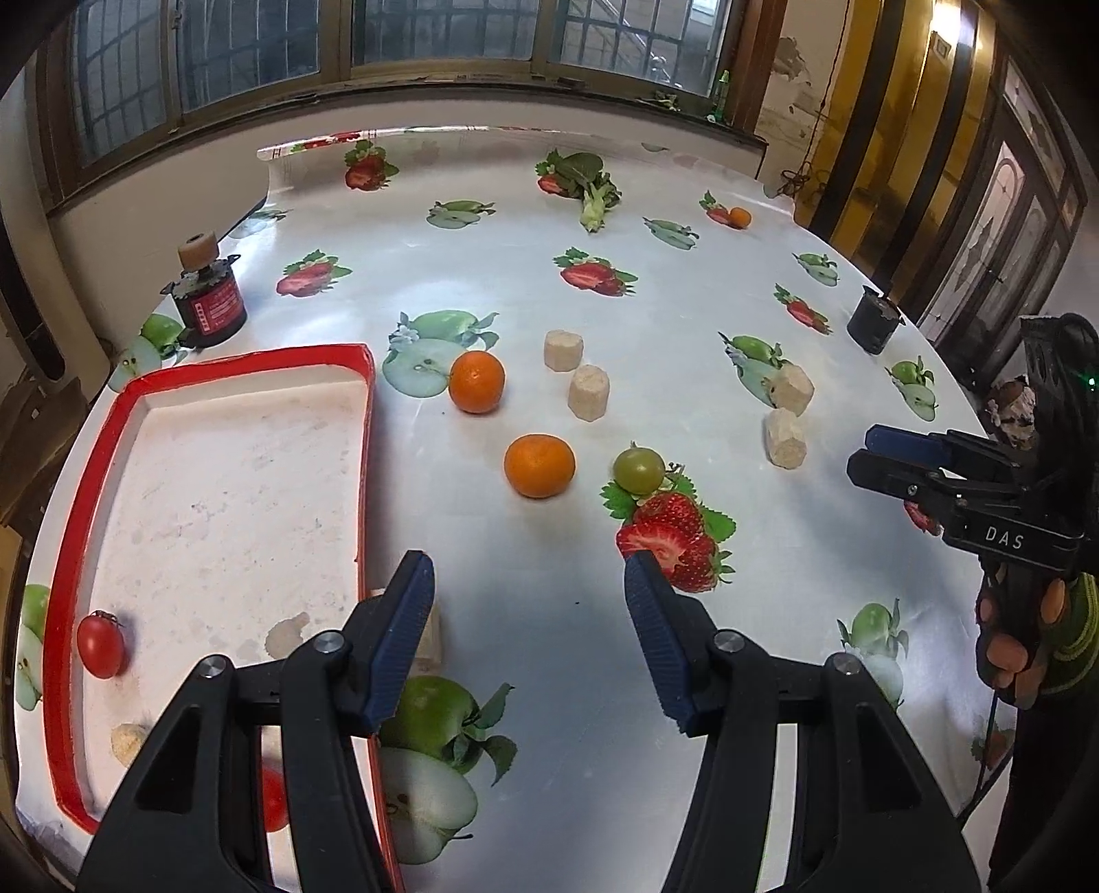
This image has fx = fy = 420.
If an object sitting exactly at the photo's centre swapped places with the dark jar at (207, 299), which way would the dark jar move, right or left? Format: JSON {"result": "right"}
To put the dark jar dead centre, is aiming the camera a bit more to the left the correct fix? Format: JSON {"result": "yes"}
